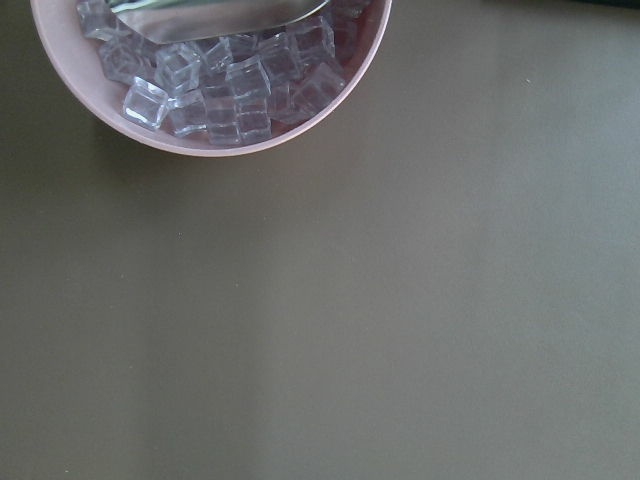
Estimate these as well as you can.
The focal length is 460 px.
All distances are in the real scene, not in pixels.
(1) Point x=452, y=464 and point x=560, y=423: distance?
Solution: Best guess: 89 millimeters.
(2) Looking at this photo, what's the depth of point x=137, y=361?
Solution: Maybe 353 millimeters.
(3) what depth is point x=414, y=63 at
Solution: Its depth is about 349 millimeters.
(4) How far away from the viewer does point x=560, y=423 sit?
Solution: Point x=560, y=423 sits about 355 millimeters away.
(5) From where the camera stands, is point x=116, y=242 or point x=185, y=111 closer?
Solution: Point x=185, y=111.
